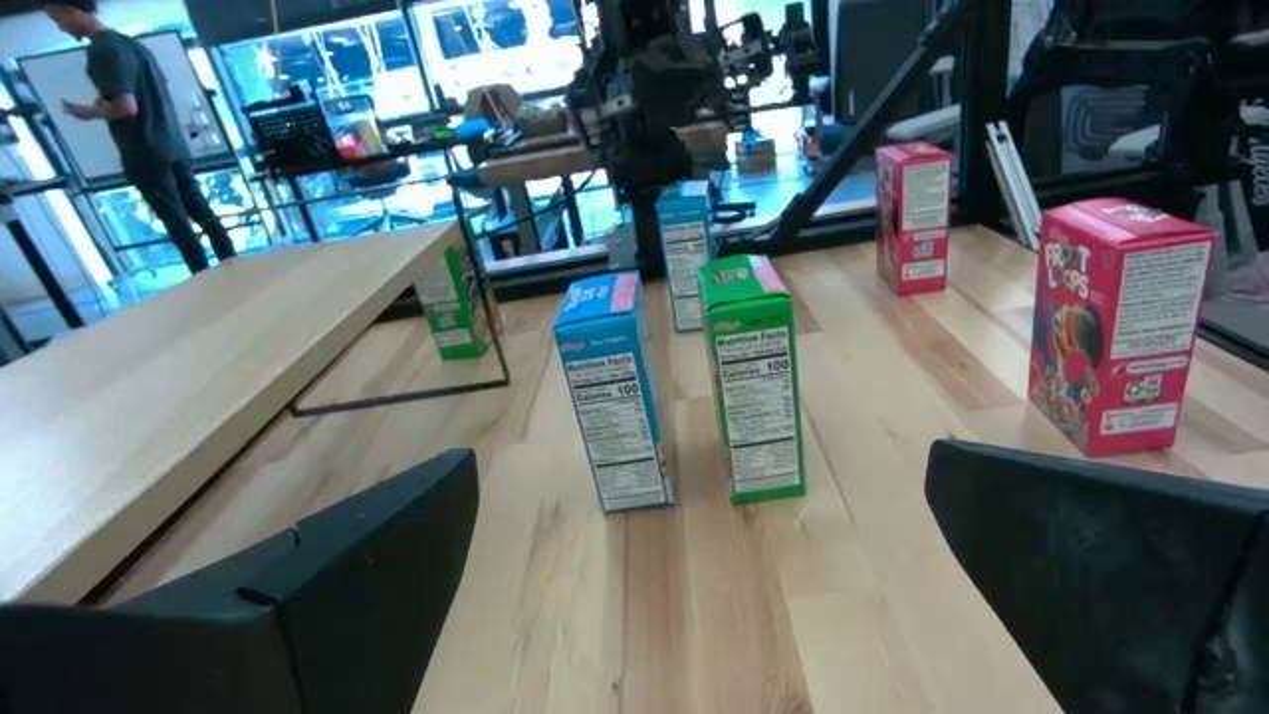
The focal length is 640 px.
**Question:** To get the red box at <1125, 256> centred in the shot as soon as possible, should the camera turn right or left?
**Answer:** right

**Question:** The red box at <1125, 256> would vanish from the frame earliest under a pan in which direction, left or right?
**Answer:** left

